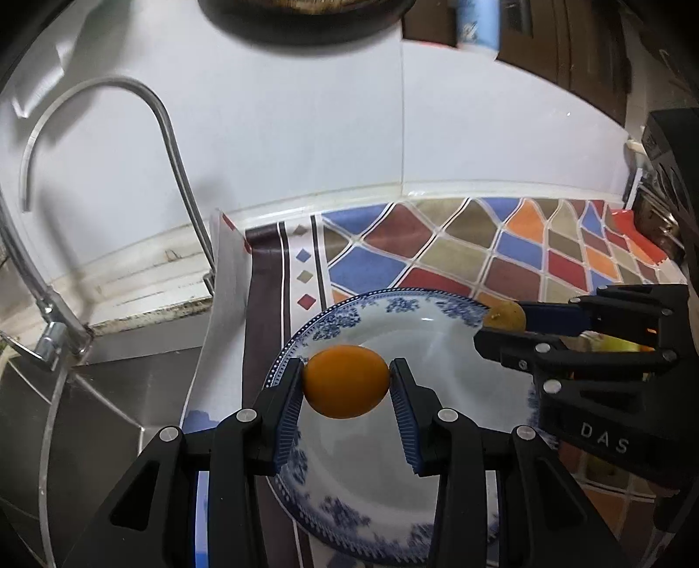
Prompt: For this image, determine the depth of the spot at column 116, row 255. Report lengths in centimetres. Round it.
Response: around 27 cm

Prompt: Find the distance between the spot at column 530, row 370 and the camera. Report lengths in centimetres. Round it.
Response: around 9 cm

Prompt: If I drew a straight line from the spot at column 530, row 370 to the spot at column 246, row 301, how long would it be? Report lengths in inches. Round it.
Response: around 10 in

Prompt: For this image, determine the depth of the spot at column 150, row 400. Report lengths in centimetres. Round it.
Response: around 20 cm

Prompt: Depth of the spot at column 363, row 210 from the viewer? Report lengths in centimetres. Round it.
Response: around 30 cm

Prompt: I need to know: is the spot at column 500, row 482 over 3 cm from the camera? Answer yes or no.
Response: yes

